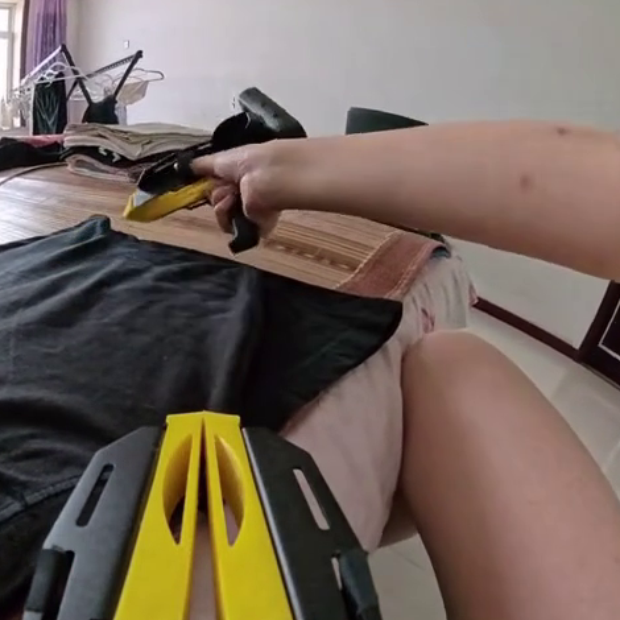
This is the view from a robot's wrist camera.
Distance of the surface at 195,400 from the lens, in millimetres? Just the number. 236
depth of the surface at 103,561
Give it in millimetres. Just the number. 53
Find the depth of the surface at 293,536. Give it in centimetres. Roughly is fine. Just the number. 7
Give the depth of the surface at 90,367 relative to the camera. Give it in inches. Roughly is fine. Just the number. 10
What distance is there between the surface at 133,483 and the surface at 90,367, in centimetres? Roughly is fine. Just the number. 20
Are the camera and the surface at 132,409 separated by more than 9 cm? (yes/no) Yes
